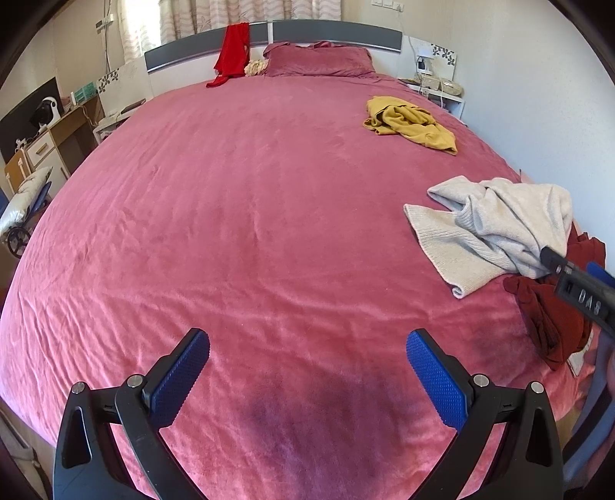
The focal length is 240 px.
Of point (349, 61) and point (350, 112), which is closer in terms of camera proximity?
point (350, 112)

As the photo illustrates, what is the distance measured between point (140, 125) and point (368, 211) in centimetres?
93.7

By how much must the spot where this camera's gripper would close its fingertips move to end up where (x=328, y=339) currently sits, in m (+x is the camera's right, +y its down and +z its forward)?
(0.024, 0.048, 0.102)

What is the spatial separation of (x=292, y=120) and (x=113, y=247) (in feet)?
1.651

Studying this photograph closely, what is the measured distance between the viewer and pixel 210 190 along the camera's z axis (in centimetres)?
36.9

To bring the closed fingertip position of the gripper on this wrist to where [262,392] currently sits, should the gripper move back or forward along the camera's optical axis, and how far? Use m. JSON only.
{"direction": "forward", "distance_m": 0.068}

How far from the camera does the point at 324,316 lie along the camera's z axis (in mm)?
247

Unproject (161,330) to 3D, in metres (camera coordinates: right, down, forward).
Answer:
(-0.168, 0.085, 0.230)

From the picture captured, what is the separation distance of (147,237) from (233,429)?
298mm

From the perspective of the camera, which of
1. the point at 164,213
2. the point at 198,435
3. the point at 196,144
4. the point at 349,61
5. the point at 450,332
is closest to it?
the point at 198,435

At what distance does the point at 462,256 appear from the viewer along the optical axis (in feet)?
0.935

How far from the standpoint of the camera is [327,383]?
0.674 ft

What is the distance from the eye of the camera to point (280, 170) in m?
0.396

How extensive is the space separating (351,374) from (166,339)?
0.673 feet

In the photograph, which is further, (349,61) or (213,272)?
(349,61)

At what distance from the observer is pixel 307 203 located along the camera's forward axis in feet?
1.130

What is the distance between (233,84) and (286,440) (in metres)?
1.310

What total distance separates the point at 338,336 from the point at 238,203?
0.240 meters

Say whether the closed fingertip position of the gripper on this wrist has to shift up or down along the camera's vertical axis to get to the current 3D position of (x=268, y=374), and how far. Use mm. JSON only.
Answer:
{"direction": "down", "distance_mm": 79}

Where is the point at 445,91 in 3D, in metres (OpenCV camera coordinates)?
(0.966, -1.147, 1.110)

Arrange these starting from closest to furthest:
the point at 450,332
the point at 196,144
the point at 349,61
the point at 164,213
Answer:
1. the point at 450,332
2. the point at 164,213
3. the point at 196,144
4. the point at 349,61

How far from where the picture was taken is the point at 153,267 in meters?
0.280

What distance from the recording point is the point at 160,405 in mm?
57

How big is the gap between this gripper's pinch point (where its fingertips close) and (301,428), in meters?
0.132

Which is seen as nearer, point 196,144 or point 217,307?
point 217,307

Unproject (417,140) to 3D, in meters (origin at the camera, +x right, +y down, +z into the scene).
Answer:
(0.269, -0.281, 0.474)

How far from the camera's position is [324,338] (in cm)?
23.3
